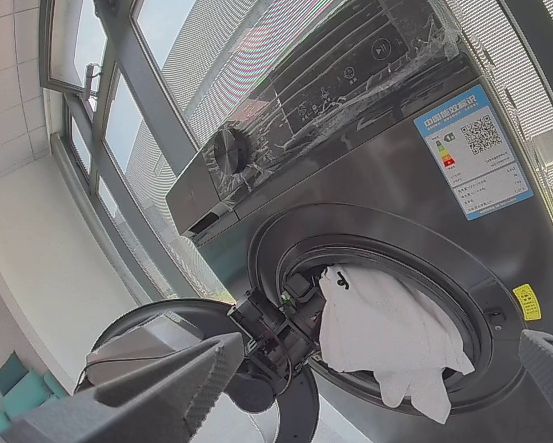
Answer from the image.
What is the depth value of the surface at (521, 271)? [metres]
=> 0.23 meters
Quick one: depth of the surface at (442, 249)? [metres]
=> 0.28 meters
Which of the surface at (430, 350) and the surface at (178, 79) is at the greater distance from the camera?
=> the surface at (178, 79)
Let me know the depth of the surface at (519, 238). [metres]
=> 0.21 meters
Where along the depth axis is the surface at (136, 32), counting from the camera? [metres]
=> 1.54 meters
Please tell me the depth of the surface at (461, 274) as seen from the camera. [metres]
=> 0.28 meters
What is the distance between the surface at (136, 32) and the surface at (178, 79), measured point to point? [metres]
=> 0.50 meters
